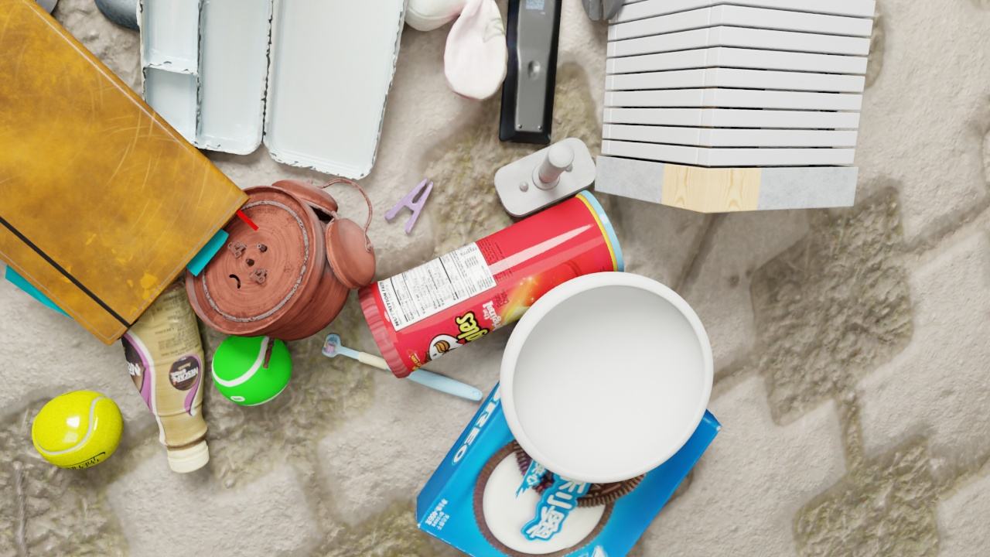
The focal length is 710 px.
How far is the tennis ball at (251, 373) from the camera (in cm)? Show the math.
Endpoints: (211, 370), (291, 370)
Real size ≈ 6.9 cm
Size in pixels = 291 - 211 = 80 px
Distance from the camera = focal length · real size / size in pixels = 710 · 6.9 / 80 = 61.2 cm
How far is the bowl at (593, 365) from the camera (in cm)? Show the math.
Endpoints: (499, 377), (712, 377)
Real size ≈ 17.9 cm
Size in pixels = 712 - 499 = 213 px
Distance from the camera = focal length · real size / size in pixels = 710 · 17.9 / 213 = 59.7 cm
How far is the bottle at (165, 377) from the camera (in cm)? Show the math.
Endpoints: (156, 298), (198, 469)
Real size ≈ 15.0 cm
Size in pixels = √((198 - 156)² + (469 - 298)²) = 176 px
Distance from the camera = focal length · real size / size in pixels = 710 · 15.0 / 176 = 60.5 cm
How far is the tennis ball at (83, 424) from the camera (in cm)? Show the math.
Endpoints: (31, 429), (123, 429)
Real size ≈ 7.7 cm
Size in pixels = 123 - 31 = 92 px
Distance from the camera = focal length · real size / size in pixels = 710 · 7.7 / 92 = 59.4 cm
